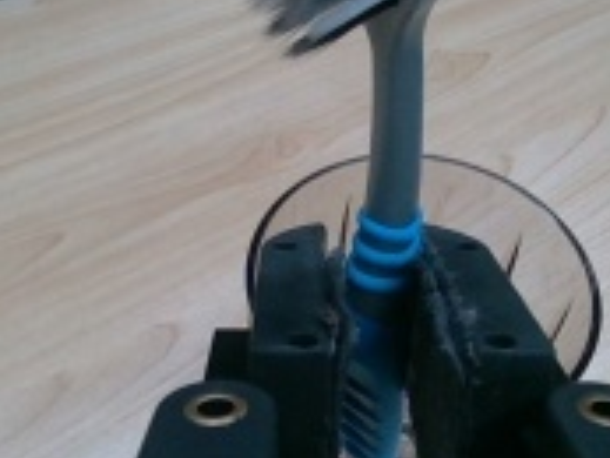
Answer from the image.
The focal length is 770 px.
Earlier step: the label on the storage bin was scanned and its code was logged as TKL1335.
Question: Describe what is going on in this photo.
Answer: A black gripper has its two jaws on either side of an upright brush with a grey and blue handle. Behind the jaws is the round rim of a clear container, resting on a pale surface with a wood-grain pattern.

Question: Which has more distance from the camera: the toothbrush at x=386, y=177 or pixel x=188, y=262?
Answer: pixel x=188, y=262

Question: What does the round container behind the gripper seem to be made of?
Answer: It seems to be made of clear glass or plastic.

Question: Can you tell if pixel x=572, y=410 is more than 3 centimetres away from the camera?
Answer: yes

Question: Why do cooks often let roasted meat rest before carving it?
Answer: Resting helps the meat hold on to its juices when it is cut.

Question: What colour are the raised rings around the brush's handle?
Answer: Bright blue

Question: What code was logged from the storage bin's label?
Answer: TKL1335

